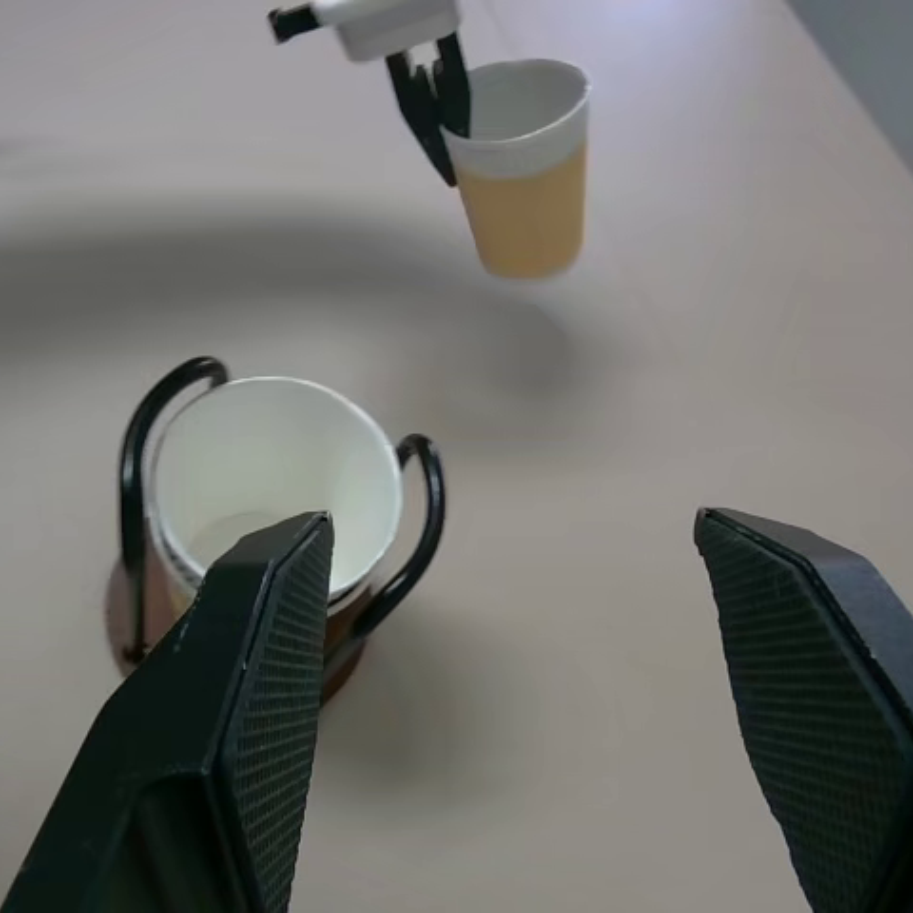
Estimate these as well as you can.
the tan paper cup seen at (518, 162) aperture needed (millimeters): 64
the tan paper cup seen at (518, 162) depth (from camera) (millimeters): 331
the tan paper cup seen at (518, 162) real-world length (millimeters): 104
